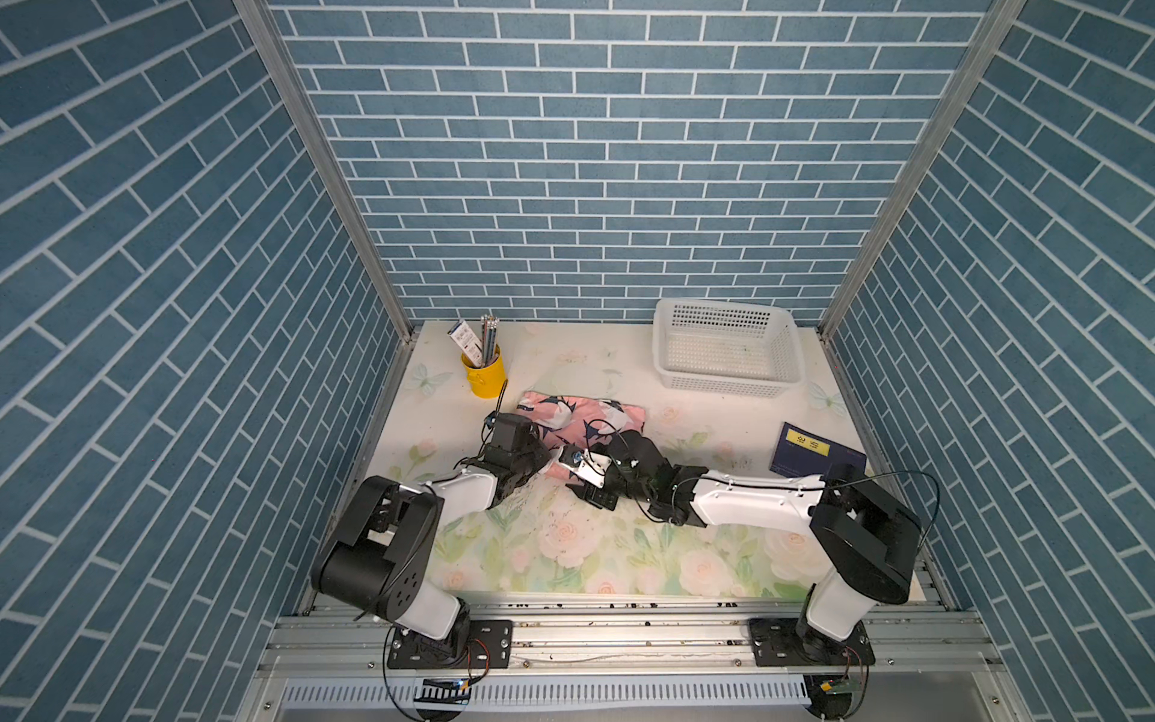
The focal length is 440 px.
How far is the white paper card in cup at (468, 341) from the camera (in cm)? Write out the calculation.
Endpoints: (453, 323), (482, 359)
Real size ≈ 10.8 cm
Size in the image = √((482 - 453)² + (359 - 323)²) = 46 px
Distance from the camera = focal length × real size / size in the image = 440 × 10.8 / 46 = 103.3 cm
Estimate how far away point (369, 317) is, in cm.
108.7
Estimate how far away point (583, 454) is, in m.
0.72
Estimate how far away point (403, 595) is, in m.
0.46
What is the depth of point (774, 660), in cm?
73.4
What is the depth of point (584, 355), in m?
1.18
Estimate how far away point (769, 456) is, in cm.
98.2
